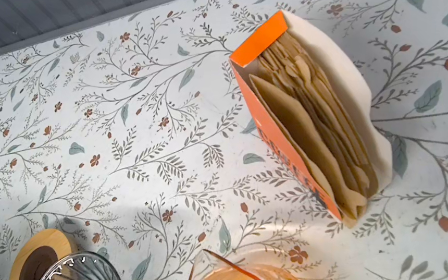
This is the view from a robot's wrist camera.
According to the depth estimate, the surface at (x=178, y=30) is 48.9 cm from the camera.
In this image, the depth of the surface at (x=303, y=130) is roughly 26.1 cm.
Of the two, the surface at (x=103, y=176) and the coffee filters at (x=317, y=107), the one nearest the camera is the coffee filters at (x=317, y=107).
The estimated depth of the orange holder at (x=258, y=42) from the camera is 27.7 cm.
